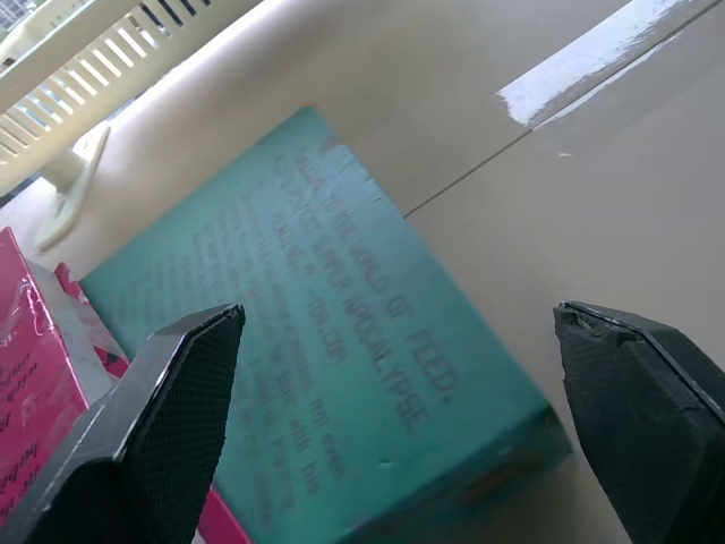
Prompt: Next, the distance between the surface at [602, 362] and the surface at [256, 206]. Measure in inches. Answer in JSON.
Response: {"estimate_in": 4.6}

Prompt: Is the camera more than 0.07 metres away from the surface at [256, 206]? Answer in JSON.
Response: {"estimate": true}

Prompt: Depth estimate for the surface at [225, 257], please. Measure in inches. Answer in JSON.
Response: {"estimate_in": 5.9}

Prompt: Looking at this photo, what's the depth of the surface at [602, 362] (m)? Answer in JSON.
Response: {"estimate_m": 0.079}

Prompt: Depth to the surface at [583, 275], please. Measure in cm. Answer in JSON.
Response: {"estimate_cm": 11.9}

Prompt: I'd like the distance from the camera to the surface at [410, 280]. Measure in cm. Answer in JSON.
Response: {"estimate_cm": 10.7}

